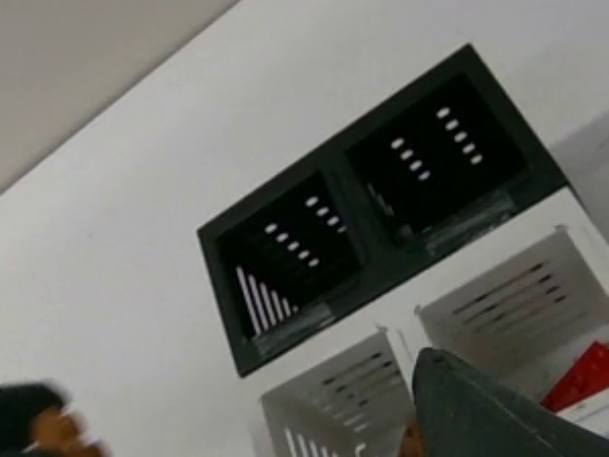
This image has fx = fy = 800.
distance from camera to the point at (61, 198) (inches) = 31.3
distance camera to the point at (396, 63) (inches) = 25.1
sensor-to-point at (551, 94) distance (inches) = 21.6
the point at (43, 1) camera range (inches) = 28.4
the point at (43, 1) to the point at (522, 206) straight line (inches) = 20.7
